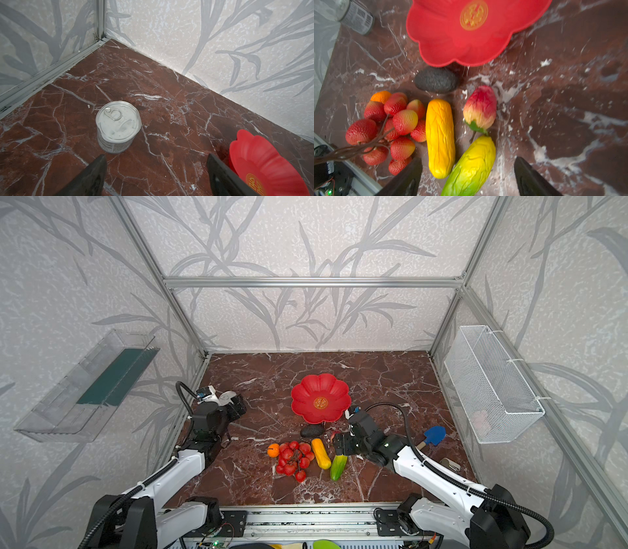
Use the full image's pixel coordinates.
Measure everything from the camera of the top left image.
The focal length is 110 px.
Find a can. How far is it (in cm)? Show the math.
Pixel: (118, 126)
Opposite edges: (97, 128), (141, 125)
Apparent span = sqrt((141 - 97)^2 + (128 - 125)^2) = 44 px
True span ≈ 7.1 cm
Distance from the camera = focal length * true span / apparent span = 110 * 7.1 / 44 = 17.8 cm
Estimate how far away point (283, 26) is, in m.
0.336
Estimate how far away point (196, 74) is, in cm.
50.0
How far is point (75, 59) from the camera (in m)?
0.375
